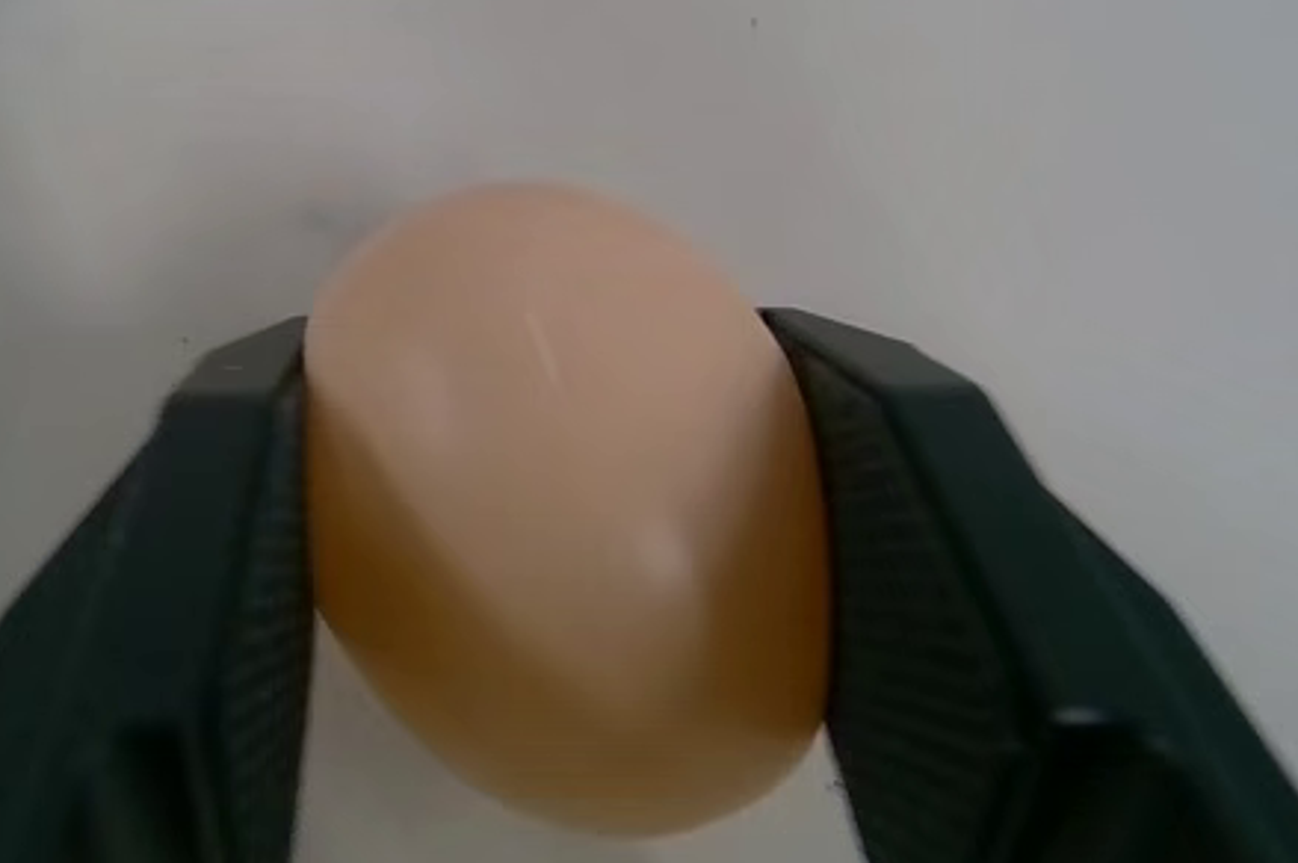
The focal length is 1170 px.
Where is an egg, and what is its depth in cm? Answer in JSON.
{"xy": [563, 497], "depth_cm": 7.5}
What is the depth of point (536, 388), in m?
0.078
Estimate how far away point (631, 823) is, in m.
0.077
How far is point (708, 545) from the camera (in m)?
0.075
